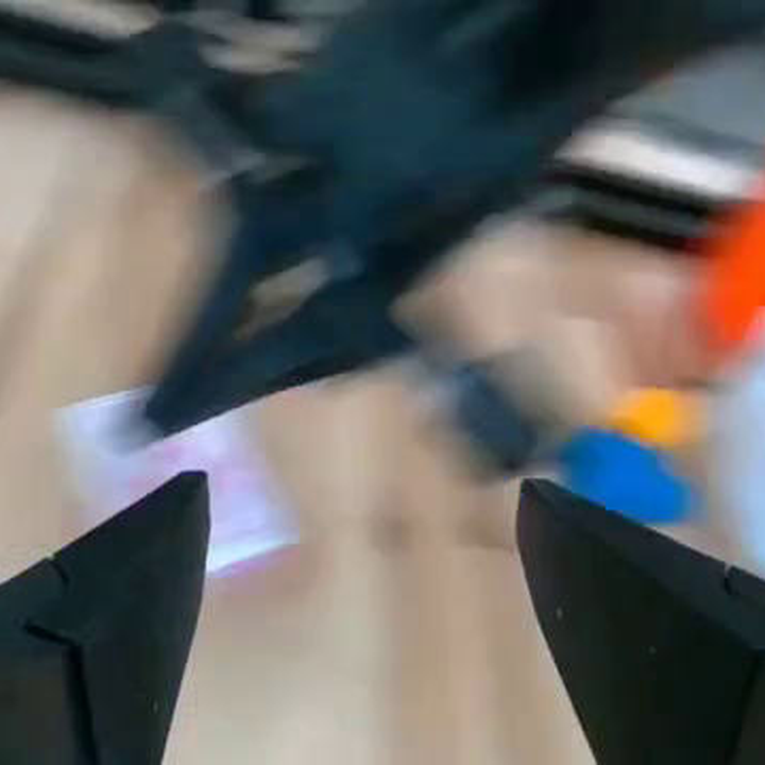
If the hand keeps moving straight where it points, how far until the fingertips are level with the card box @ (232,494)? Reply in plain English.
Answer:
That'd be 162 mm.
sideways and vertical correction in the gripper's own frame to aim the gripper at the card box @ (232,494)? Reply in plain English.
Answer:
It's 39 mm to the left and 90 mm down in the gripper's frame.
